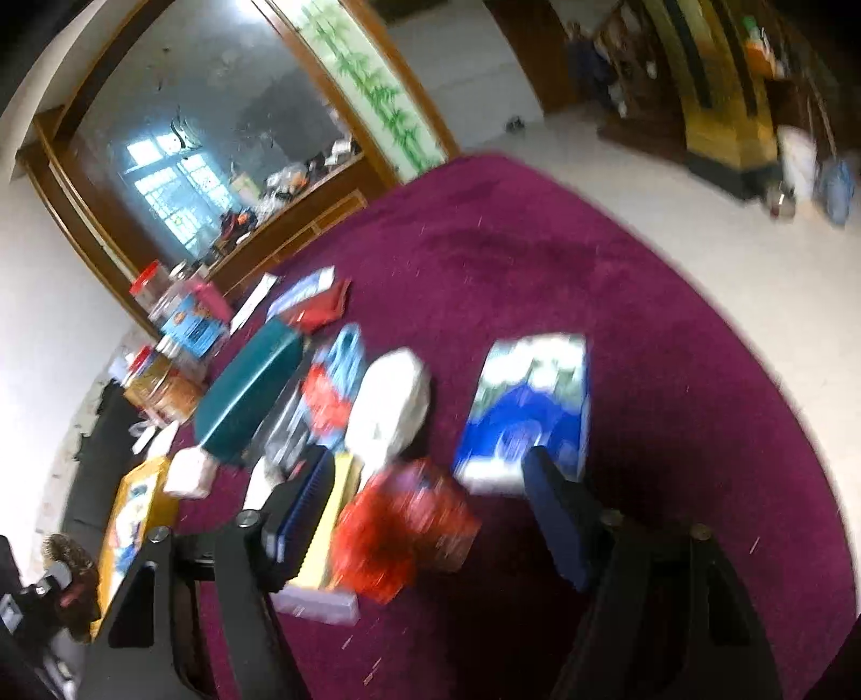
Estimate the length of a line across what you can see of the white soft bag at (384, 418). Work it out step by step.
Real span ~ 4.2 cm
Edge pixels: (352, 406), (419, 431)
Apparent span = sqrt((419 - 352)**2 + (431 - 406)**2) = 72 px
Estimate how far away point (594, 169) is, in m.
1.859
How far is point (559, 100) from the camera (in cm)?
313.3
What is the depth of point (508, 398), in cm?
15.0
